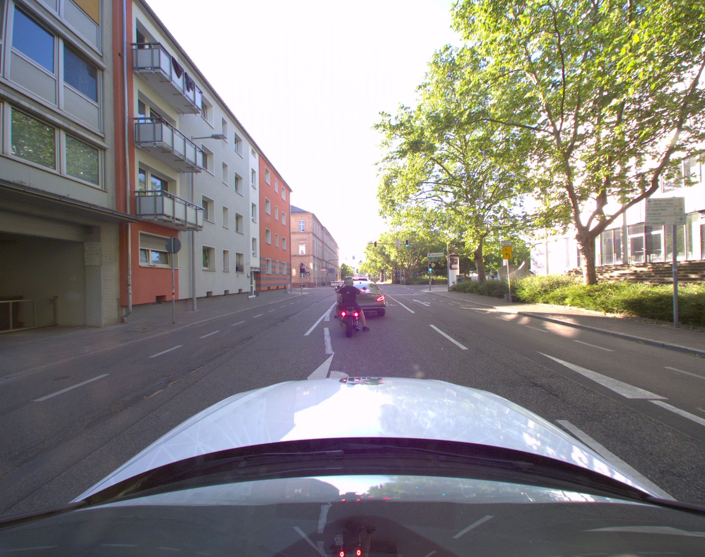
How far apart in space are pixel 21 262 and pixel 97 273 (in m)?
2.84

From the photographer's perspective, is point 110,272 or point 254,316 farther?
point 254,316

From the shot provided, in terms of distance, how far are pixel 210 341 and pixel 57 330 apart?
5.54m

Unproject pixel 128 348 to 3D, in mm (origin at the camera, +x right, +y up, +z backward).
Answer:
(-5638, -1747, -6497)

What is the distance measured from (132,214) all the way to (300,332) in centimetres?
809

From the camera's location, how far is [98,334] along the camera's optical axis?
25.7 ft

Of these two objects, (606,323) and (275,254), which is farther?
(275,254)

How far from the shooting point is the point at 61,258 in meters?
9.06

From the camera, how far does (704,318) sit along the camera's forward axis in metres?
6.80

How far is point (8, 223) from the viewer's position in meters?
6.95

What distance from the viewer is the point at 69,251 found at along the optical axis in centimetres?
908

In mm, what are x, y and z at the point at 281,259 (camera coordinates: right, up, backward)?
(-8092, 1790, -28082)

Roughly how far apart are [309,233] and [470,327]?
142 ft

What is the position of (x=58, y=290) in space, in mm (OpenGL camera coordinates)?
(-10276, -445, -9064)

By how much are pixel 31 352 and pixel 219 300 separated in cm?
1004

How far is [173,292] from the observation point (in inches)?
469

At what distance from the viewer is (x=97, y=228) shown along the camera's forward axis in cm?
883

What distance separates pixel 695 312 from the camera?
697 cm

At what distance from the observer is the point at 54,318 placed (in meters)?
9.08

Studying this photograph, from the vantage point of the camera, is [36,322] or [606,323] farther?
[36,322]

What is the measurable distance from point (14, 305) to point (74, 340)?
288cm

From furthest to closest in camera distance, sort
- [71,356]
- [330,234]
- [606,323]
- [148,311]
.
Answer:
[330,234] > [148,311] > [606,323] > [71,356]

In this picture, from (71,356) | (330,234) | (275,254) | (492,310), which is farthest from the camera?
(330,234)
